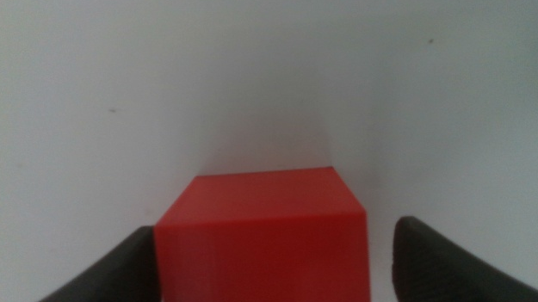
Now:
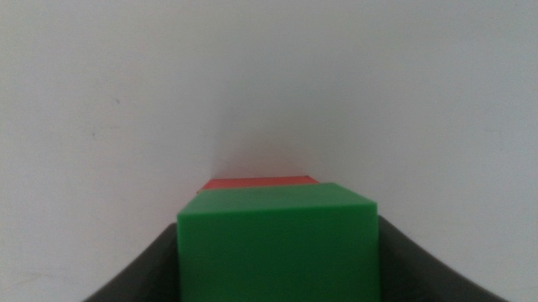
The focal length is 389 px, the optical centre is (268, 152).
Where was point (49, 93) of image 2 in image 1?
out of view
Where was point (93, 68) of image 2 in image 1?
out of view
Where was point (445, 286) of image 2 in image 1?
on the gripper
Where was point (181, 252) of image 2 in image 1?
on the gripper
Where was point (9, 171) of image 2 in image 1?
out of view
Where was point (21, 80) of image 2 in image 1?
out of view
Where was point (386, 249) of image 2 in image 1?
on the gripper
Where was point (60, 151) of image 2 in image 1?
out of view
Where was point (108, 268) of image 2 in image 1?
out of view
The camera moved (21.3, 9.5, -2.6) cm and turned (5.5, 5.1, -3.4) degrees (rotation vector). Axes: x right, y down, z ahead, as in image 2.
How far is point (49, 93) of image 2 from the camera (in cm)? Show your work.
Same point in image 1: out of view, so can't triangulate
Estimated depth ≈ 16.7 cm
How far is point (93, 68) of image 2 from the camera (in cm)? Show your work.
Same point in image 1: out of view, so can't triangulate
Estimated depth ≈ 16.8 cm
